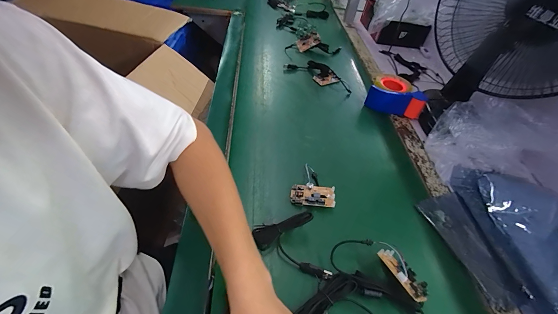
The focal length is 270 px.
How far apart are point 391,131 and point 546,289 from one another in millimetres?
404

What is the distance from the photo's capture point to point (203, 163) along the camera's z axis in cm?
36.0

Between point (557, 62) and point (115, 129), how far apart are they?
747mm

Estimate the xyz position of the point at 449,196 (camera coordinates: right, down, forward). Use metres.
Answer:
(0.348, 0.081, 0.556)

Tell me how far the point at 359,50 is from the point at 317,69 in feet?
0.987

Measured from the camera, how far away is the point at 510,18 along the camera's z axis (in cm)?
50.7

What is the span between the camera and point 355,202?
0.523 m

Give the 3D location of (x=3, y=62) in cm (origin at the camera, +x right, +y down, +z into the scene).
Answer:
(-18.5, -6.4, 18.3)

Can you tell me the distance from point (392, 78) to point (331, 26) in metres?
0.562

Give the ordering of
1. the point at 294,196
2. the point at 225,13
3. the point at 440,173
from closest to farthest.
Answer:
the point at 294,196 → the point at 440,173 → the point at 225,13

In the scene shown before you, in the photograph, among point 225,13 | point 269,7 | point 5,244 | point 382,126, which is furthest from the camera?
point 269,7

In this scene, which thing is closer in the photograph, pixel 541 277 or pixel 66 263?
pixel 66 263

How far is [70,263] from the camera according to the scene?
262 mm

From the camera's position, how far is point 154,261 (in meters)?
0.537

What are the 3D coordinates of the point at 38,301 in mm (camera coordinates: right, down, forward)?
(-200, 120, 226)

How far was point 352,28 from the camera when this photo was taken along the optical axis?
1.174 metres

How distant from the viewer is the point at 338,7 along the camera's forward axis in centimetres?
136.4

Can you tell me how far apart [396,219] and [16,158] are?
1.700 feet

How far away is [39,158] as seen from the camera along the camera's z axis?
21.1 cm

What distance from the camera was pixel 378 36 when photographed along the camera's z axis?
1.134 metres

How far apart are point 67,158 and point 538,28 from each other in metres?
0.731

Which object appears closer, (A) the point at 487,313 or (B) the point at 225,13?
(A) the point at 487,313

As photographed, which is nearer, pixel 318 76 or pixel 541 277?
pixel 541 277
